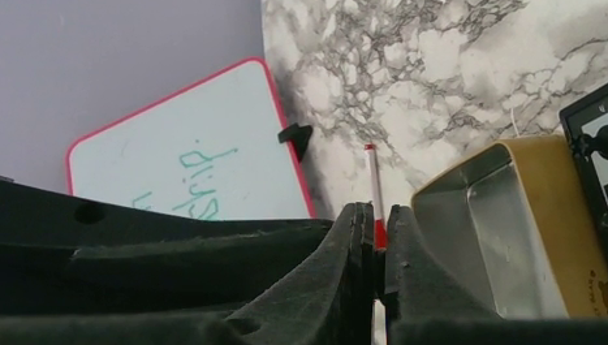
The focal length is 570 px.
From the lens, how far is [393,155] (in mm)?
504

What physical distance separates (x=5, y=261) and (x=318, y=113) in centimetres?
49.5

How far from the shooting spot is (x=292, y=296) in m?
0.087

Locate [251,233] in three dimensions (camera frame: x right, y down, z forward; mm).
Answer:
(-13, 17, 161)

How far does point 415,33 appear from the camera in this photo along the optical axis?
44.8cm

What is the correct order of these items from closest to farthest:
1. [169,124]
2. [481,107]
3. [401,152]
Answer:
[481,107]
[401,152]
[169,124]

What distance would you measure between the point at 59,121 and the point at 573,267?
71.7 centimetres

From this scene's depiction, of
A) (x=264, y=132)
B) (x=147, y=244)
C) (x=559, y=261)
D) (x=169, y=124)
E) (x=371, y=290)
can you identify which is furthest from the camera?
(x=169, y=124)

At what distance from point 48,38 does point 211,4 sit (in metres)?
0.219

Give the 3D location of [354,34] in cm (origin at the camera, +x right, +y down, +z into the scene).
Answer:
(5.1, -13.6, 55.3)

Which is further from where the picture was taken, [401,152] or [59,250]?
[401,152]

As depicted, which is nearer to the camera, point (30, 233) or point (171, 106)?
point (30, 233)

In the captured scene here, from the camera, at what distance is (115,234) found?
17.7 cm

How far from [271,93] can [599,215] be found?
0.504m

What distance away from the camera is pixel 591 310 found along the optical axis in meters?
0.260

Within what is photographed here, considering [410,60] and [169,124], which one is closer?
[410,60]

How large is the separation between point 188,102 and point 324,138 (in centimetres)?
21.1

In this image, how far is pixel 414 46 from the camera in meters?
0.450

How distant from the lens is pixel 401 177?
0.494 meters

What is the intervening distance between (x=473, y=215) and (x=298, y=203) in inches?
11.57

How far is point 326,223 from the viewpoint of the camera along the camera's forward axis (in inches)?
6.27

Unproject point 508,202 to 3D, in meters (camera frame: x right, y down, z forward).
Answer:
(0.134, 0.020, 0.355)

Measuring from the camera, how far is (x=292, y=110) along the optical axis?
744 millimetres
